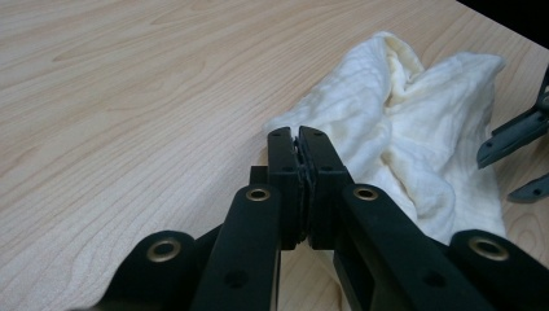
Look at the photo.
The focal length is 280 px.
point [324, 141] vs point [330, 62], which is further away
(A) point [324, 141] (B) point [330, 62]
B

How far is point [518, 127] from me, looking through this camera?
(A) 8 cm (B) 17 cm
B

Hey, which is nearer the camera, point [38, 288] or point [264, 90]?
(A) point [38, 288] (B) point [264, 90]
A

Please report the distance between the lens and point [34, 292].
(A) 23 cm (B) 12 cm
B

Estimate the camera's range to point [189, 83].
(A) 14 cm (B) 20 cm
B

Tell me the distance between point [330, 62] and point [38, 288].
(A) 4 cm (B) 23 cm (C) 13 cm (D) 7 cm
B

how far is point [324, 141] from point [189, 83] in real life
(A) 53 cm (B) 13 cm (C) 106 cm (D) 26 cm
B

